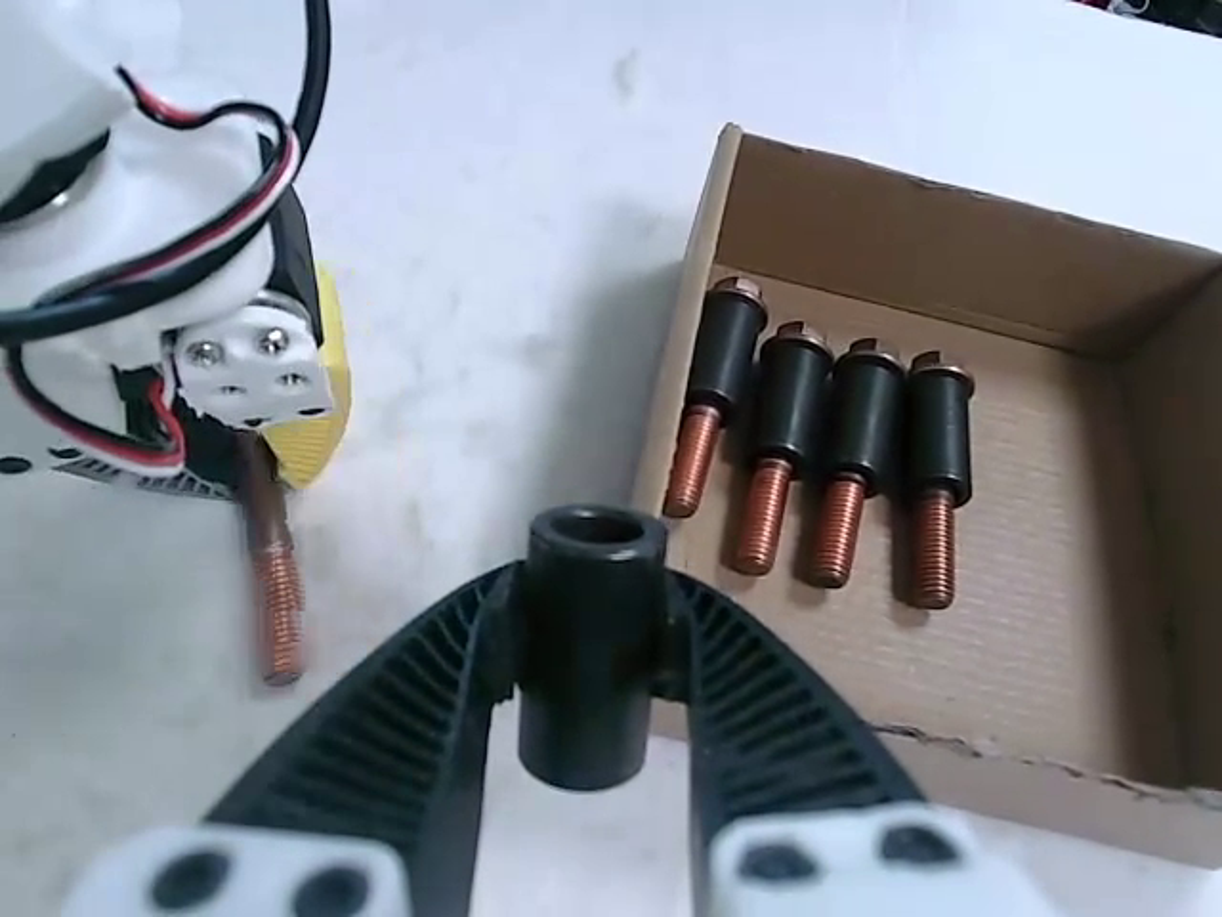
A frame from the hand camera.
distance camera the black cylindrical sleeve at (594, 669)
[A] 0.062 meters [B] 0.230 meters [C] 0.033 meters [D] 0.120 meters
[D] 0.120 meters
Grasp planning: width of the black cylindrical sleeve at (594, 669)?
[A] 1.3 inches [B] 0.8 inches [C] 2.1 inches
[B] 0.8 inches
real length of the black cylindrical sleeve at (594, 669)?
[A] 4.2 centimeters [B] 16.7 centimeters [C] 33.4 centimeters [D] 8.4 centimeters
[A] 4.2 centimeters
